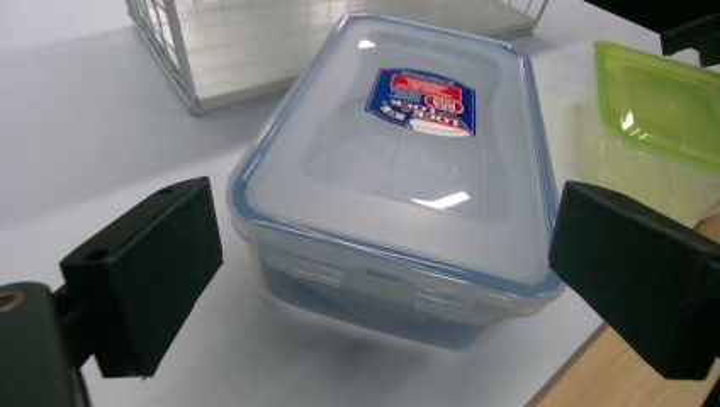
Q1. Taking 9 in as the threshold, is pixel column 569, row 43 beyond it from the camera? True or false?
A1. true

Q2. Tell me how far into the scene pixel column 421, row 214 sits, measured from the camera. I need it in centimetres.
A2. 13.9 cm

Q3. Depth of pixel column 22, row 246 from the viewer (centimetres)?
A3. 17.9 cm

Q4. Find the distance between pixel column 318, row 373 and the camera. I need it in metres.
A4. 0.158 m

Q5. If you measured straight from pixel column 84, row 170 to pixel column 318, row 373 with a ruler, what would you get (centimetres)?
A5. 18.1 cm

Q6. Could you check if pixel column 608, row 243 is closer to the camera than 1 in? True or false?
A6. false

